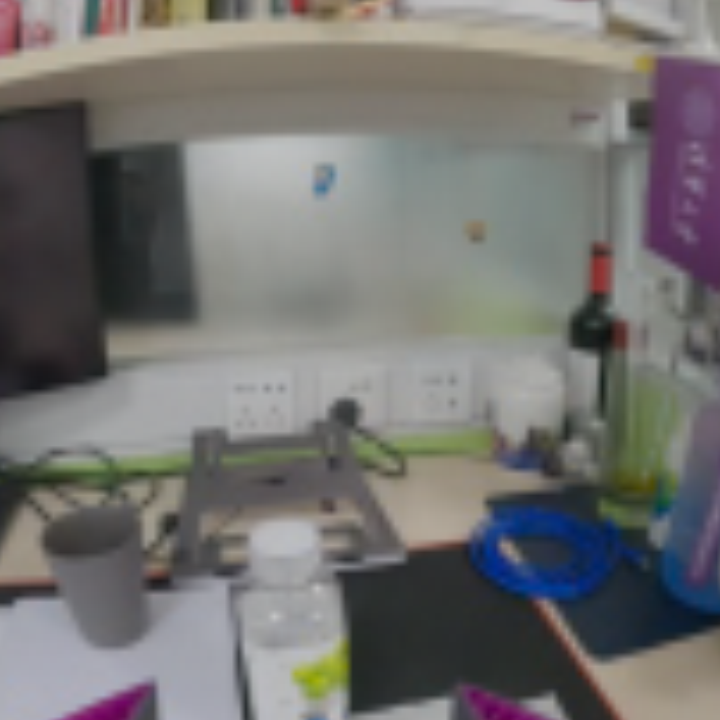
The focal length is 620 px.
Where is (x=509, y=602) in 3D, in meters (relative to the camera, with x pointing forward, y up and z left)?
(0.531, -0.217, -0.142)

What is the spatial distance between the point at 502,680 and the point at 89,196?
2.034 ft

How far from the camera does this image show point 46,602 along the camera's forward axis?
0.502m

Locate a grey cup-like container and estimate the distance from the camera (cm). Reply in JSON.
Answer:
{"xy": [103, 566], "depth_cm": 41.4}

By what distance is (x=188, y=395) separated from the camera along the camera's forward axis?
0.753 meters

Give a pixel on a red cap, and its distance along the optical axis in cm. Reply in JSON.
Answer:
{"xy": [602, 267], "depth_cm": 74.2}

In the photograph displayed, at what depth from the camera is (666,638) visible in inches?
18.28

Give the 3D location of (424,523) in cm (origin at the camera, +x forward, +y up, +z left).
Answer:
(66.3, -17.7, -7.2)

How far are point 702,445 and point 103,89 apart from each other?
0.650 metres

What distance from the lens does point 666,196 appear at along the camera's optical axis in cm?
51.4

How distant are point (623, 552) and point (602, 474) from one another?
0.137 m

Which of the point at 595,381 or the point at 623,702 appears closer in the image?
the point at 623,702

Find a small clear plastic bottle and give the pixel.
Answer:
(295, 680)

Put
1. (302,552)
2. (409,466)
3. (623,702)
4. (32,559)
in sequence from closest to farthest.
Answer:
(302,552) → (623,702) → (32,559) → (409,466)

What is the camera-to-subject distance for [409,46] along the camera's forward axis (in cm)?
46.6

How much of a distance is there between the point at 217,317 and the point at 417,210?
28.0 cm

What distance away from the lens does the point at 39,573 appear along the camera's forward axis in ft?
1.824

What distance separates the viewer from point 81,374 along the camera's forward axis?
66.1 centimetres

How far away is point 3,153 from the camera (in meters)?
0.554

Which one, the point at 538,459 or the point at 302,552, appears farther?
the point at 538,459

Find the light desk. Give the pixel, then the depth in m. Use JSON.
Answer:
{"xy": [716, 709], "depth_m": 0.376}
